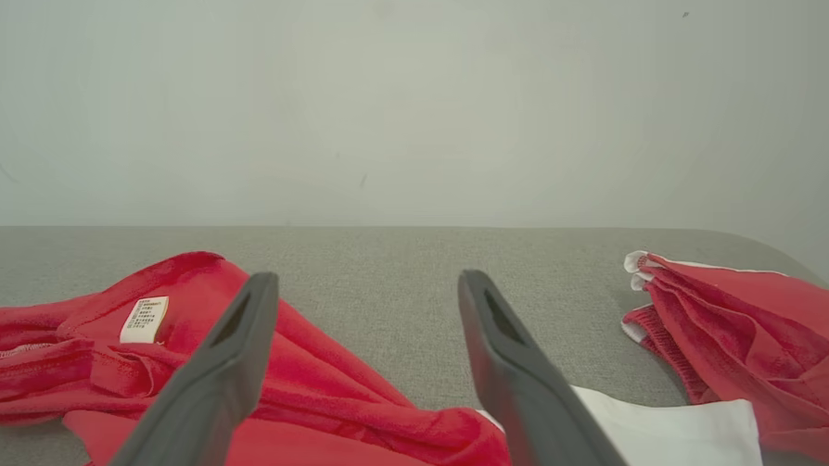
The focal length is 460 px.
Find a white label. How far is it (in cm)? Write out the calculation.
Position in the image: (143, 323)
Endpoints: (135, 341), (152, 297)
Size in pixels = sqrt((152 - 135)^2 + (341 - 297)^2) = 47 px
True size: about 2.8 cm
Depth = focal length * true size / size in pixels = 460 * 2.8 / 47 = 27.4 cm
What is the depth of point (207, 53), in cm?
56.5
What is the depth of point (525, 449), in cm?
7.1
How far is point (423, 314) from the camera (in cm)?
33.0
